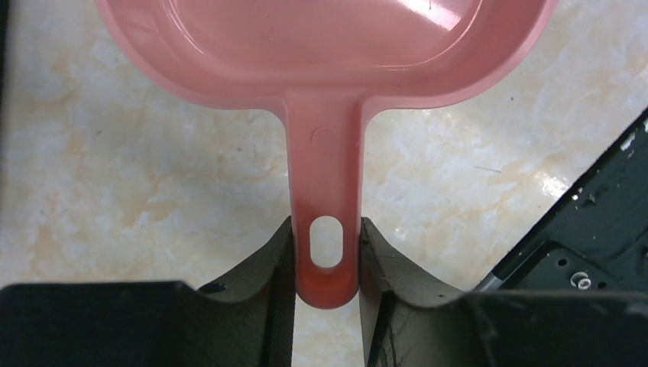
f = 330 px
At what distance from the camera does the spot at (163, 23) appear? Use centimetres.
I'd say 11.3 cm.
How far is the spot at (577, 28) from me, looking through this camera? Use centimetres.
19.7 cm or so.
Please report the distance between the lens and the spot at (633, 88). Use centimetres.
The camera is 20.9 cm from the spot at (633, 88).
